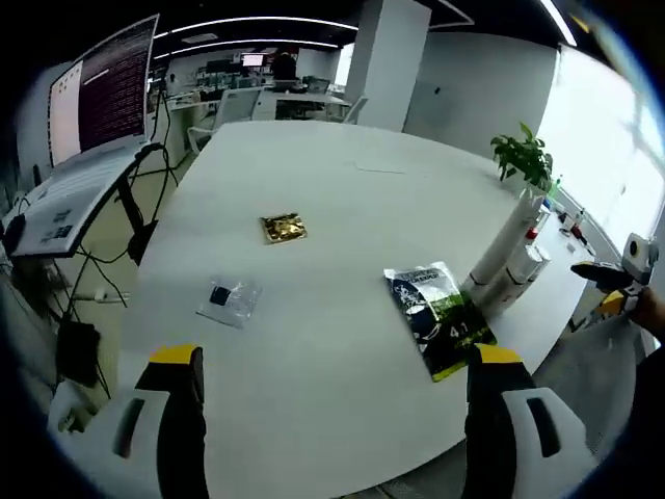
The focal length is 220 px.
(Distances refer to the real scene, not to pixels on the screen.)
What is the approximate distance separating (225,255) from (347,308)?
0.176 m

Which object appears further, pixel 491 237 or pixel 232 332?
pixel 491 237

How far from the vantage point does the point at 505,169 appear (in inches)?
31.36

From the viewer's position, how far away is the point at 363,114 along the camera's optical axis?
2.765 metres

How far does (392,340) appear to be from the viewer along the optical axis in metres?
0.224

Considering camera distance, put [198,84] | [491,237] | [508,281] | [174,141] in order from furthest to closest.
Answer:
[198,84] > [174,141] > [491,237] > [508,281]

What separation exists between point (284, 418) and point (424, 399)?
13.9cm

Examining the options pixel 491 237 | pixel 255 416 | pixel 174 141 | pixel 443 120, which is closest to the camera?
pixel 255 416

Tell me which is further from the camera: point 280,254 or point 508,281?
point 280,254

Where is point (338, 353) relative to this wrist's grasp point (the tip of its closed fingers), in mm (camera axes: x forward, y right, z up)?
(81, 4, -55)

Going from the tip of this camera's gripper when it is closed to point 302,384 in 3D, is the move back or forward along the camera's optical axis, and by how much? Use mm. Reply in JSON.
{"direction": "forward", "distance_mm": 53}

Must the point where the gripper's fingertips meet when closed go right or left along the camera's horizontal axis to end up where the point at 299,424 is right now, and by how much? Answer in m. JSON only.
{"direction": "left", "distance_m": 0.030}

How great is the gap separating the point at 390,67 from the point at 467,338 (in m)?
3.424

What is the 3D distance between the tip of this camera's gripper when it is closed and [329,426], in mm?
111

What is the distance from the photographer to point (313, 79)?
10.717 ft

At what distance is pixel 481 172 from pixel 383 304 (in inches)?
41.50

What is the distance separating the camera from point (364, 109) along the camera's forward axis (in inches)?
106.54

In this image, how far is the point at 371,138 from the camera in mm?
830

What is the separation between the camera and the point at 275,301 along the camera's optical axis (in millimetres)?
238

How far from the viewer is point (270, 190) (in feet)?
1.338

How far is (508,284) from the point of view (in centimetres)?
20.9

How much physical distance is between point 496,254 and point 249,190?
42.8cm

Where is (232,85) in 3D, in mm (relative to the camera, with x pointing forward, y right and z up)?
(3332, -2229, 3491)

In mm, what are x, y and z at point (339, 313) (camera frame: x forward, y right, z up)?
(241, 3, -72)

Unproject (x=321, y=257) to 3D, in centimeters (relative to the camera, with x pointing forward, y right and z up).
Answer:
(30.0, -2.0, -1.1)

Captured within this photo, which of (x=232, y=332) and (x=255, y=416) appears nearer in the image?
(x=255, y=416)

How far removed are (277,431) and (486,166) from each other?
152.8 cm
